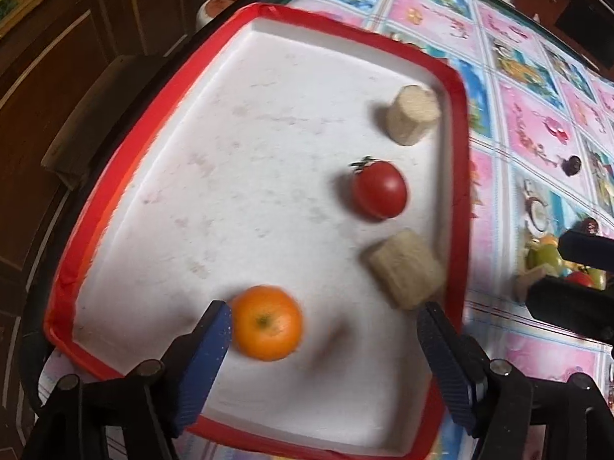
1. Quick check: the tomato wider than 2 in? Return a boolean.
false
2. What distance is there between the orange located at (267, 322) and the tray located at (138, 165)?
5 in
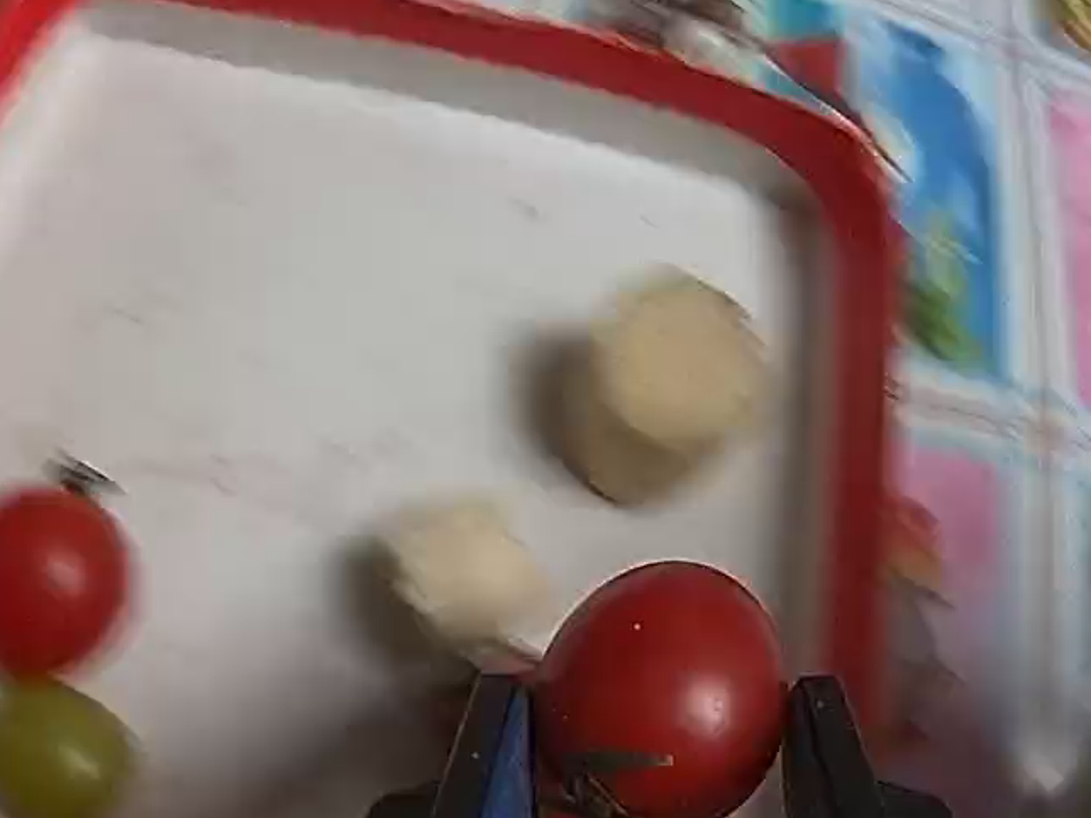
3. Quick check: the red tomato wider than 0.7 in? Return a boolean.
true
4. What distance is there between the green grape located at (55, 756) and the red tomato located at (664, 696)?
4 in
